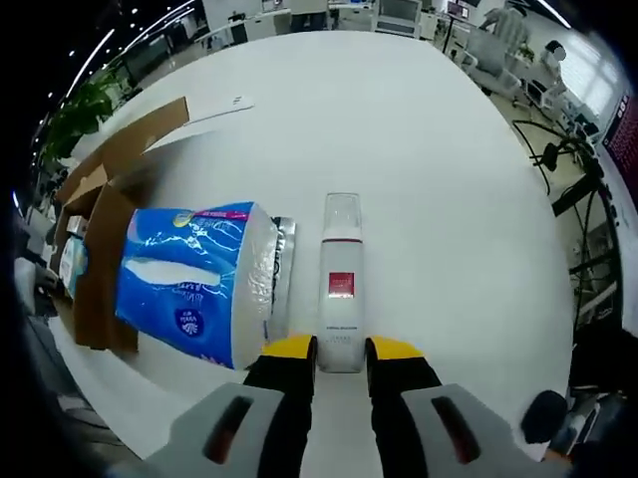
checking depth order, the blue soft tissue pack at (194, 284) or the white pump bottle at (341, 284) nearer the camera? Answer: blue soft tissue pack
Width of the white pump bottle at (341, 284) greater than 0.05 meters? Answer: no
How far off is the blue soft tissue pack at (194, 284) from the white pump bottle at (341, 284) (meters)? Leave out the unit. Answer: 0.085
